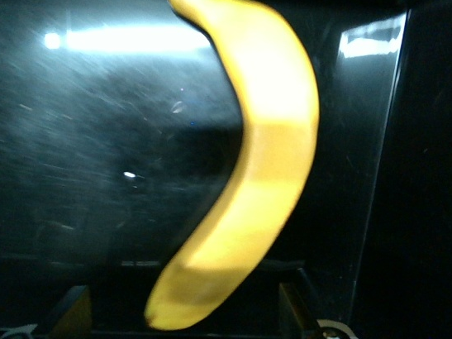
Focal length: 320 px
Question: How far is the banana displaced vertically from the end effector's aim, in the end effector frame, in centimetres? Just the number. Positive means down.
Answer: -11.9

Question: The banana, left of the hand or right of it?
Answer: right

Question: what is distance of the banana to the camera
In centimetres, please. Just the number.
Answer: 15.3

